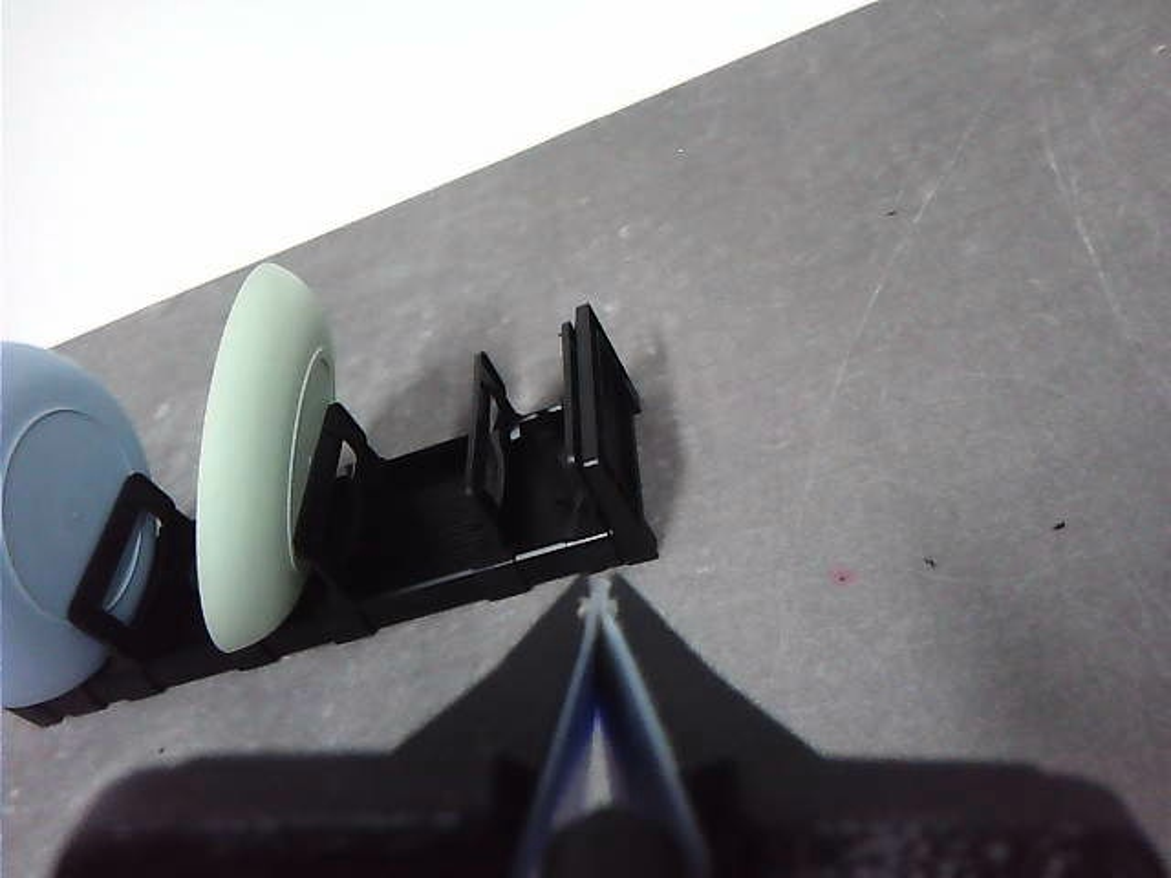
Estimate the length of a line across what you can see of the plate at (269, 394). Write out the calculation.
True span ≈ 18.1 cm
Edge pixels: (231, 649), (289, 273)
Apparent span = √((289 - 231)² + (649 - 273)²) = 380 px
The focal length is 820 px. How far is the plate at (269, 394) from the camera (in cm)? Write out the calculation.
Distance = focal length × true span / apparent span = 820 × 18.1 / 380 = 39.1 cm
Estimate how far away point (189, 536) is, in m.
0.539
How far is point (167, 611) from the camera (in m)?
0.507
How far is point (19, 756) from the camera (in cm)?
49.8
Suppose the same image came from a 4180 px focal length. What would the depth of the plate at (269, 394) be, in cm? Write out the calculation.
Distance = focal length × true span / apparent span = 4180 × 18.1 / 380 = 199.1 cm
